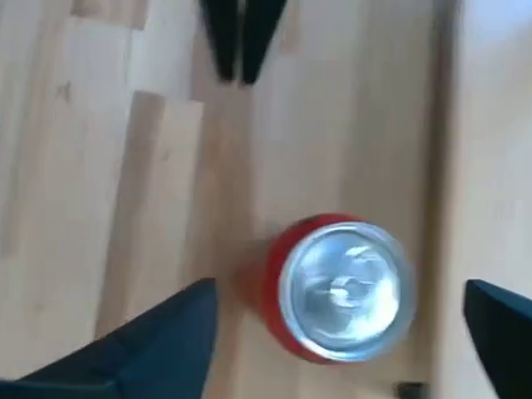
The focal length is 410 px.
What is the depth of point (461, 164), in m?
0.274
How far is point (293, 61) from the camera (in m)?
0.293
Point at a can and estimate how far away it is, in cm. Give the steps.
Position in the image: (328, 293)
Edge pixels: (290, 227), (380, 352)
Size in pixels = sqrt((380 - 290)**2 + (352 - 227)**2) = 154 px
Real size ~ 6.3 cm
Depth = focal length * real size / size in pixels = 410 * 6.3 / 154 = 16.8 cm
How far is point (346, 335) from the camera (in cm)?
16.1
